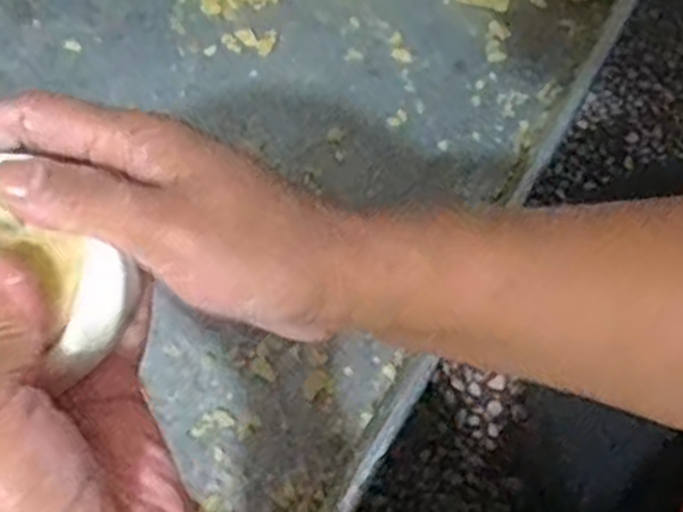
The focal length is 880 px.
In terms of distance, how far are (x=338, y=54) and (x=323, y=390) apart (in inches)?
8.74

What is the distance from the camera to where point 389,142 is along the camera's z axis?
535mm

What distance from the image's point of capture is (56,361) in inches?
10.81

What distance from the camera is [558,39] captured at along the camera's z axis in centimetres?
56.4

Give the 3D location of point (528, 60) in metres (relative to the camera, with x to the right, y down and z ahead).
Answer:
(0.121, -0.127, 0.560)

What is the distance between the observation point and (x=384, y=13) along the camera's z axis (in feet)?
1.89

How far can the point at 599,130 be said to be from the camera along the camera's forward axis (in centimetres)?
84.8

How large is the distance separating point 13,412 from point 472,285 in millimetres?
141

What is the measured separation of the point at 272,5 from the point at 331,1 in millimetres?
41

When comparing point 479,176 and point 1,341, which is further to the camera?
point 479,176

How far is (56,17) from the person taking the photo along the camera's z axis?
0.58 m

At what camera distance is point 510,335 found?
0.30 m

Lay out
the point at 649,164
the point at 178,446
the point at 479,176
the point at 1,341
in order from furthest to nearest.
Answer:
the point at 649,164 → the point at 479,176 → the point at 178,446 → the point at 1,341

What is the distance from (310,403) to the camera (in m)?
0.47

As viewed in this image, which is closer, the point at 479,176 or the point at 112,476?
the point at 112,476

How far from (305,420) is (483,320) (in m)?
0.20

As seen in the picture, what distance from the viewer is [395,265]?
0.927 feet

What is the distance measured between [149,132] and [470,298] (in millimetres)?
117

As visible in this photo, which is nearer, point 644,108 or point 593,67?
point 593,67

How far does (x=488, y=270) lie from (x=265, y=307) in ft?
0.24

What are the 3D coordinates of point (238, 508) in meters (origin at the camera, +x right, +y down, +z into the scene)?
(-0.050, 0.123, 0.450)

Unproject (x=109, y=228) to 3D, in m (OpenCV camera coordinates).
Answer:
(-0.069, -0.009, 0.266)

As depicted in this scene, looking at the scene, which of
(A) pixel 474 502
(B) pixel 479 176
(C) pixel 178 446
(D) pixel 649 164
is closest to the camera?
(C) pixel 178 446
